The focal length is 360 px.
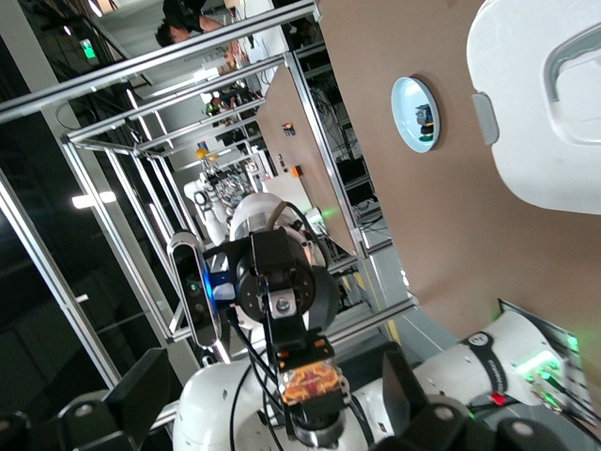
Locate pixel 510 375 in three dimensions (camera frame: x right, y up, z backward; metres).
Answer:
(0.424, -0.303, -0.736)

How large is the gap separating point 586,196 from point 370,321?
1.215 m

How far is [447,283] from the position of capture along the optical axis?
3.586ft

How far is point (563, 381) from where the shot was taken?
0.737 m

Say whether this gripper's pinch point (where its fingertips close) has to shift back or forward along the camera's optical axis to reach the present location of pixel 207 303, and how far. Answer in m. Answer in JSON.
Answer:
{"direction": "forward", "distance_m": 0.202}

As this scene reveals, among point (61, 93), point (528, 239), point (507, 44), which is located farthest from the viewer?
point (61, 93)

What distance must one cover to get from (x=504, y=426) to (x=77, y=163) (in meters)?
2.167

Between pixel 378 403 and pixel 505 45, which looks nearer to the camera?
pixel 505 45

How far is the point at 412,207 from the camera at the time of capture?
3.687 ft

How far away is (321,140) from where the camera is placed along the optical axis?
1939 millimetres

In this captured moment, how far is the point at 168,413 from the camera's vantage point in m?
1.278

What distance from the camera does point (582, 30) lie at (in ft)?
0.966

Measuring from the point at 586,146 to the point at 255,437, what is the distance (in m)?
0.597

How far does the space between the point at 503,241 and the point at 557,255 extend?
0.434 ft

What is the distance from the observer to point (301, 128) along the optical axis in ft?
7.112

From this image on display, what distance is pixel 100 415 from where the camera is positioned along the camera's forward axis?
104 mm

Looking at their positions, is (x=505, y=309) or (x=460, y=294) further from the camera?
(x=460, y=294)

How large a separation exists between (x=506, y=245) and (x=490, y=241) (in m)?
0.048

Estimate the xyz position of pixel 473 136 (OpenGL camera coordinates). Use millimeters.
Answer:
(340, 180, -719)

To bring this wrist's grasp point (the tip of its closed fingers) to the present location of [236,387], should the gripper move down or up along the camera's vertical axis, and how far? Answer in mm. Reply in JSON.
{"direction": "down", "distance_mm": 195}

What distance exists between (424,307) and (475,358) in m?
0.619

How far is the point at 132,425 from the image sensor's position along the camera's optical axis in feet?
0.385

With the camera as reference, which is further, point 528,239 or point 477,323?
point 477,323

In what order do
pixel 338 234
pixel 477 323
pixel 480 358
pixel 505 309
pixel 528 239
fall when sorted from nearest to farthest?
pixel 528 239 < pixel 480 358 < pixel 505 309 < pixel 477 323 < pixel 338 234

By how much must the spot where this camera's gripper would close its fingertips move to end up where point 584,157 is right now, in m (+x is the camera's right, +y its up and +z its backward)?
(0.274, 0.125, -0.173)

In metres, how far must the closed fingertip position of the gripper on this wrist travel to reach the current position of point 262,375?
0.458

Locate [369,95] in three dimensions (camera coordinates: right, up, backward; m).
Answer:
(0.203, 0.400, -1.101)
